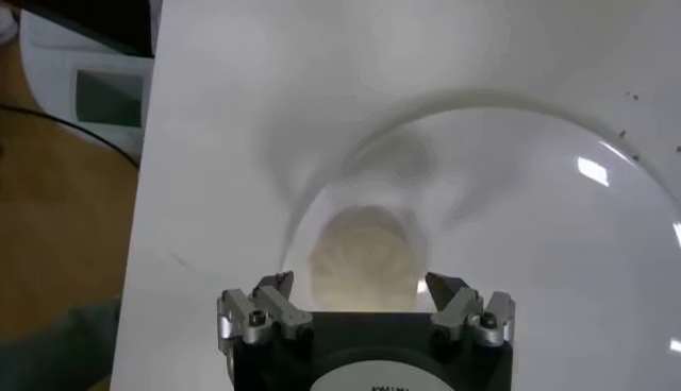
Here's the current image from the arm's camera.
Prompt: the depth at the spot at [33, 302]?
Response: 1.095m.

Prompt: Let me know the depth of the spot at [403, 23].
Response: 0.293m.

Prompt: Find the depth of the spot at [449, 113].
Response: 0.261m.

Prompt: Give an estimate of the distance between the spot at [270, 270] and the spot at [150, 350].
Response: 0.123m.

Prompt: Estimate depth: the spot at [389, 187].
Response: 0.273m.

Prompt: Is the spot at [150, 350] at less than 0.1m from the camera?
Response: No.

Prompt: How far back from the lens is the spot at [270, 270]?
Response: 0.290m.

